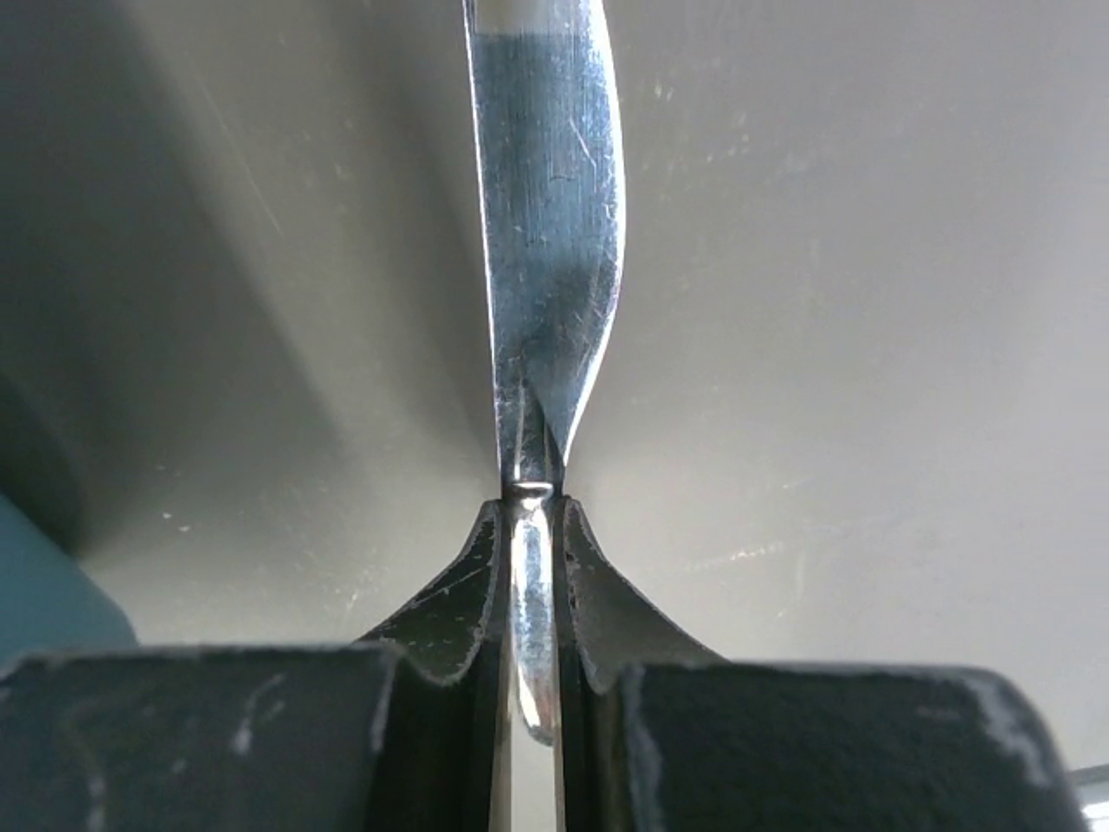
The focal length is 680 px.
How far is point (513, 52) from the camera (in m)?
0.109
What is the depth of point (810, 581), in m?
0.198
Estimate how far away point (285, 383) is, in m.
0.143
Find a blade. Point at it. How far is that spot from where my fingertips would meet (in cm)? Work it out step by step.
Where the fingertips would meet: pixel (537, 514), depth ≈ 14.9 cm
Blade: pixel (541, 52), depth ≈ 10.9 cm
Ahead = object depth - fingertip depth = 10.9 - 14.9 = -4.0 cm
Right of the fingertips ≈ 0.2 cm
Down from the fingertips ≈ -8.0 cm
Straight-line distance = sqrt(ahead^2 + right^2 + down^2) = sqrt((-4.0)^2 + 0.2^2 + (-8.0)^2) = 8.9 cm
